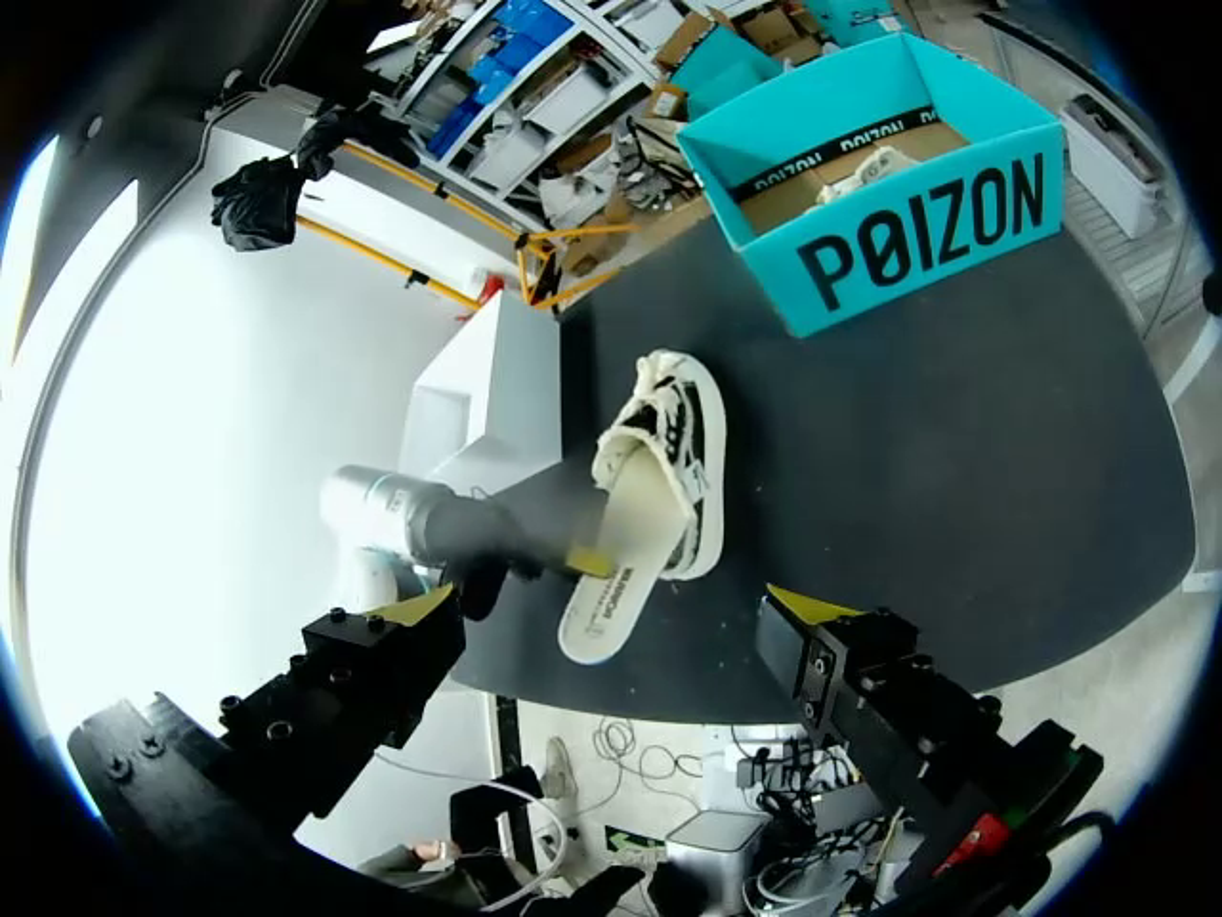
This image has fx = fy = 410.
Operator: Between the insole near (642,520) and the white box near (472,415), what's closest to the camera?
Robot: Looking at the insole near (642,520) and the white box near (472,415), the camera sits closer to the insole.
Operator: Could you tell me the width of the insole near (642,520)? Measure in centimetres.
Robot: The breadth of the insole near (642,520) is about 5.7 centimetres.
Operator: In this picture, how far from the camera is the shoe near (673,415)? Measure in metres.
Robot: The shoe near (673,415) lies at roughly 0.392 metres from the camera.
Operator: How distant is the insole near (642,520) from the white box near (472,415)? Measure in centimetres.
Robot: Between the white box near (472,415) and the insole near (642,520), the distance is 66.2 centimetres.
